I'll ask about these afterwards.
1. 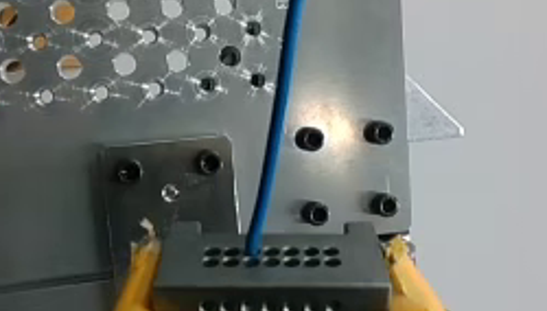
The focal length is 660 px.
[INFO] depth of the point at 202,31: 25.6 centimetres
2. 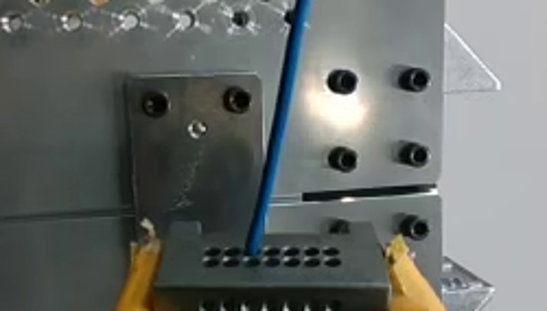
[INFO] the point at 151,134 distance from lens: 24.0 centimetres
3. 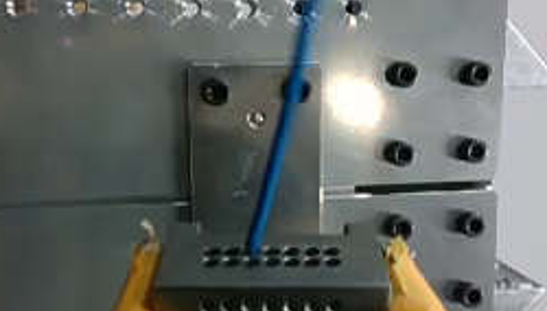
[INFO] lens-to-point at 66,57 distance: 23.3 centimetres
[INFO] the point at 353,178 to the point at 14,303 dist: 13.6 centimetres
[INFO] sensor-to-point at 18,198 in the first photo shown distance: 24.3 centimetres
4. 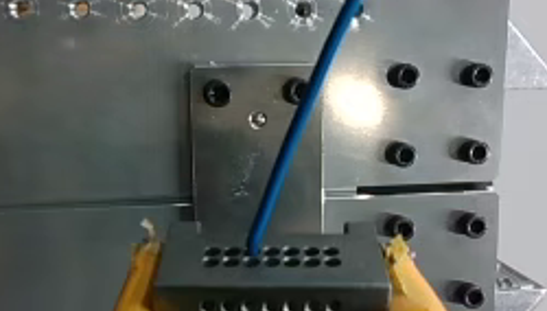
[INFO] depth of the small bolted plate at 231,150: 24.3 centimetres
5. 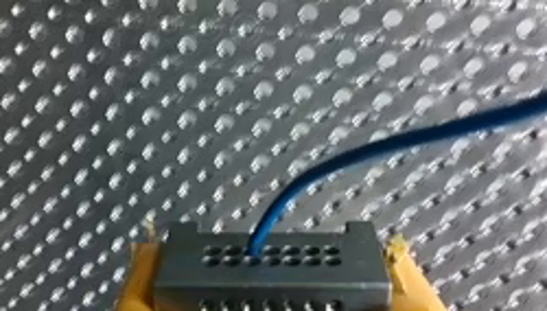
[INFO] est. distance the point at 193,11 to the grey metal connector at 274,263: 23.1 centimetres
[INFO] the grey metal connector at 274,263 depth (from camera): 11.8 centimetres
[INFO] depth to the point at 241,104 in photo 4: 24.1 centimetres
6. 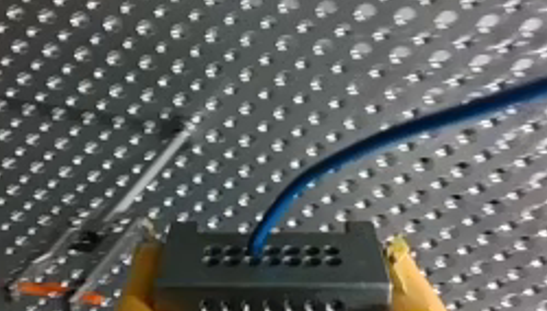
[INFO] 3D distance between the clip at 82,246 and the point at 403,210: 18.5 centimetres
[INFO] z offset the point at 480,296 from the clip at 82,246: 10.8 centimetres
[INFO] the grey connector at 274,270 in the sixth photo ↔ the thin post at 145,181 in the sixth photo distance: 22.3 centimetres
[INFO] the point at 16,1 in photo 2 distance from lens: 23.0 centimetres
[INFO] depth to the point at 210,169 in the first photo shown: 25.2 centimetres
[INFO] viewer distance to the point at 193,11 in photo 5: 32.7 centimetres
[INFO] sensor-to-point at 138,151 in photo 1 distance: 24.6 centimetres
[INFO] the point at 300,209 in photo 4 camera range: 25.1 centimetres
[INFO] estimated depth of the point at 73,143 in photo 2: 24.0 centimetres
